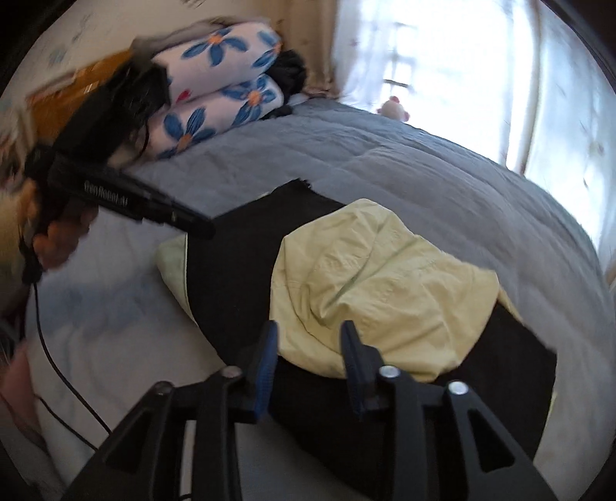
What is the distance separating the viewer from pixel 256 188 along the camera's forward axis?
0.45 metres

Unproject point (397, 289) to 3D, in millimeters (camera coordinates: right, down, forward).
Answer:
(83, 23, 210)

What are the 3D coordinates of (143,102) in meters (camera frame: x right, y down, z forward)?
(-0.127, -0.125, 0.114)

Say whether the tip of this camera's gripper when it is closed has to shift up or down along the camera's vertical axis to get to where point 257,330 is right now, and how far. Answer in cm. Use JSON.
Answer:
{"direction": "down", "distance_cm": 2.8}

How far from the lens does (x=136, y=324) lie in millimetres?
224

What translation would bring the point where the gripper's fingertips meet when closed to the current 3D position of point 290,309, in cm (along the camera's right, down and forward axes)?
(-1.8, 0.3, 7.8)

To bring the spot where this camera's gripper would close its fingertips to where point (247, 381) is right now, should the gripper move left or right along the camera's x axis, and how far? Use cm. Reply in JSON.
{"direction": "left", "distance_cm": 2.2}

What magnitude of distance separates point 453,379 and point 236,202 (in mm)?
438

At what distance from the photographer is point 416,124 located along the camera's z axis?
0.97 meters

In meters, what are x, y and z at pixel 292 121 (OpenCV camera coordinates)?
(-0.066, -0.542, 0.774)

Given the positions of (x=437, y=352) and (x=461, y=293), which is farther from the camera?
(x=461, y=293)

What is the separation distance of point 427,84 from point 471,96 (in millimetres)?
238

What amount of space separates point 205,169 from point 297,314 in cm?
49.8

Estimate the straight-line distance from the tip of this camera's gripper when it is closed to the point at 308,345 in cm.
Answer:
6.6

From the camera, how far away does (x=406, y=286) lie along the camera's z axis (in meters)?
0.21

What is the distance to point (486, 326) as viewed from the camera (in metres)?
0.23

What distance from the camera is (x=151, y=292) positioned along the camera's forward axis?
10.21 inches

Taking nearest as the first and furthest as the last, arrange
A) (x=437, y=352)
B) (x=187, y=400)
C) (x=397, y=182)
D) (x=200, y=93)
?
(x=187, y=400) → (x=437, y=352) → (x=397, y=182) → (x=200, y=93)

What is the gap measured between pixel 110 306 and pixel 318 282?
0.942 ft

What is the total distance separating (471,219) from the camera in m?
0.40

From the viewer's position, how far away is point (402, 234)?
291mm

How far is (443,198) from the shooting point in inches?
17.43

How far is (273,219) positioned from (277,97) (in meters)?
0.79

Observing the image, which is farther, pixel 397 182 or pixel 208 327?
pixel 397 182

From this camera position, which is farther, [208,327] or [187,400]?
[208,327]

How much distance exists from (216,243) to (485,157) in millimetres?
1092

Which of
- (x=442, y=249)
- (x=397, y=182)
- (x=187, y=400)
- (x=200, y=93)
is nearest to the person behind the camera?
(x=187, y=400)
